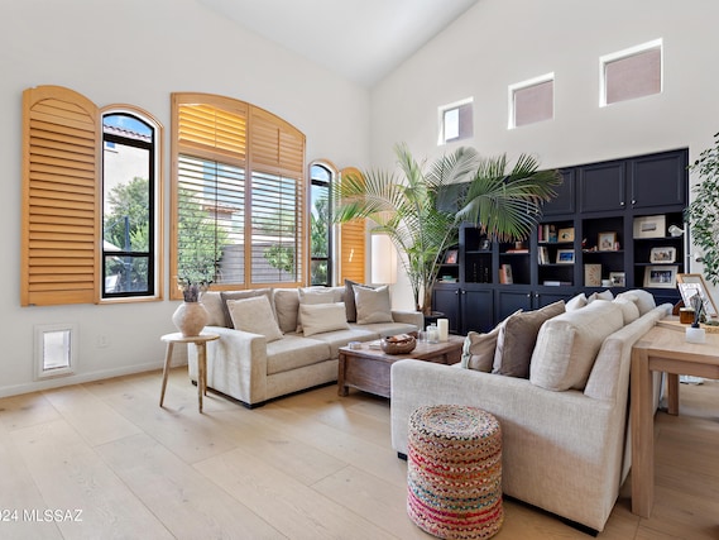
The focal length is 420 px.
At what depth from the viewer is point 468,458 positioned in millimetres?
1635

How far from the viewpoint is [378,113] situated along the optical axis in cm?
668

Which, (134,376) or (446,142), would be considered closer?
(134,376)

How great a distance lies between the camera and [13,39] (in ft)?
11.5

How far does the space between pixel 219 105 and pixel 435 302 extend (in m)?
3.75

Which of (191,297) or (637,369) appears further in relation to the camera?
(191,297)

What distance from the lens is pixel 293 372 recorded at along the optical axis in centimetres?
346

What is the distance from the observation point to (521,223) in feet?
15.7

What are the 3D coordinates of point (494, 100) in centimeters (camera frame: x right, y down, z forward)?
(177, -221, 543)

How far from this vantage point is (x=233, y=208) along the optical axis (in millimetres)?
5015

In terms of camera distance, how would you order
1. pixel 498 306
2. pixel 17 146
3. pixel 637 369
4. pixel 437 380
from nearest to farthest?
pixel 637 369
pixel 437 380
pixel 17 146
pixel 498 306

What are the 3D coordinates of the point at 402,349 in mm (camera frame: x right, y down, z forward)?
(334, 611, 3225)

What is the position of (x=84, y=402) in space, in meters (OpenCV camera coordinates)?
(-2.12, 1.03, 3.35)

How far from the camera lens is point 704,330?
1975 millimetres

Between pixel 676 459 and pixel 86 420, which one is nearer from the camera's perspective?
pixel 676 459

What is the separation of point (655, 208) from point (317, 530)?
14.4 feet

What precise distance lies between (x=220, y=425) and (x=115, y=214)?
2.51 m

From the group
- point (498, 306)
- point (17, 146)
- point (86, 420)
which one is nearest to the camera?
point (86, 420)

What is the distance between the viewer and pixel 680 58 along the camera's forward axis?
4.10 meters

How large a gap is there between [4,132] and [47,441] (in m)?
2.47

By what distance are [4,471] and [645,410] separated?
3.14 meters

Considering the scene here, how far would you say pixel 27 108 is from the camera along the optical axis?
353cm

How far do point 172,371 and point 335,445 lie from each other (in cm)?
255
